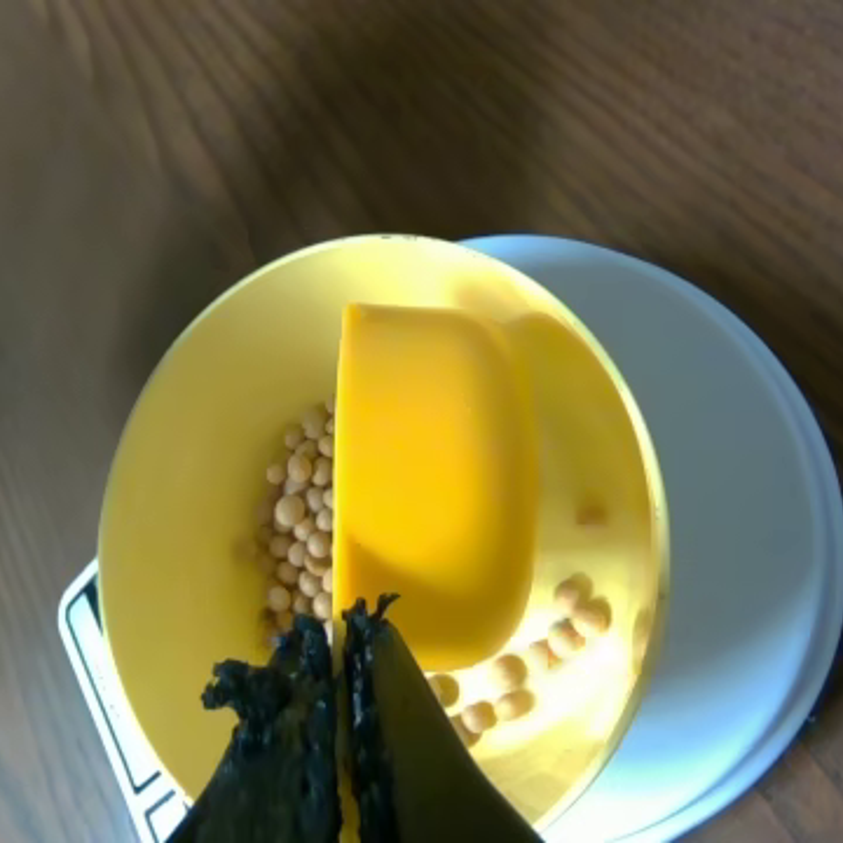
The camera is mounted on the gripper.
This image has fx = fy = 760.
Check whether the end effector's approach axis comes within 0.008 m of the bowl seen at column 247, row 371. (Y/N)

N

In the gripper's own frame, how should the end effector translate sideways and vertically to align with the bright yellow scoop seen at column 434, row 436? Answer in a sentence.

Move 0.018 m to the right and 0.020 m up.

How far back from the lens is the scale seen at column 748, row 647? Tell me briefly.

Somewhere near 0.144 m.

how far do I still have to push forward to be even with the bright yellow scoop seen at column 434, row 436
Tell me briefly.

0.033 m from the fingertips.

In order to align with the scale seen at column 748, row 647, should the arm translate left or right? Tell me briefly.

Right, that's it.

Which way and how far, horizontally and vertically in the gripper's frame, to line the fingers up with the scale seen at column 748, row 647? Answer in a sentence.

The in-plane displacement from the gripper axis to the scale seen at column 748, row 647 amounts to 0.082 m to the right and 0.029 m down.

